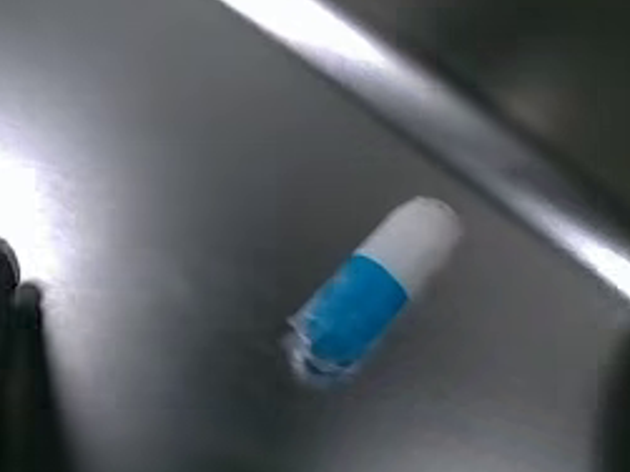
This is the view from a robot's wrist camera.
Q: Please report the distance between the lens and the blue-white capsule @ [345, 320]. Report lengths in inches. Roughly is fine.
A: 4 inches
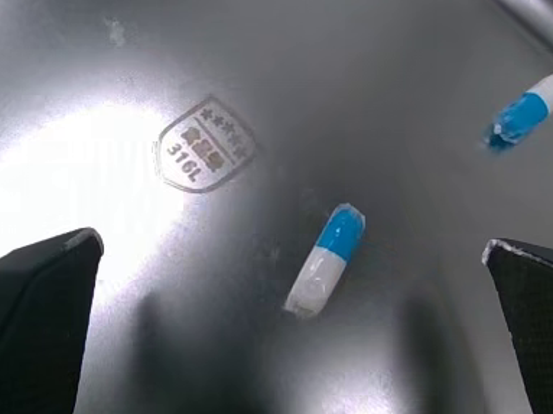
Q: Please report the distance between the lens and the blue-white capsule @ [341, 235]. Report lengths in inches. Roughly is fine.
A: 5 inches
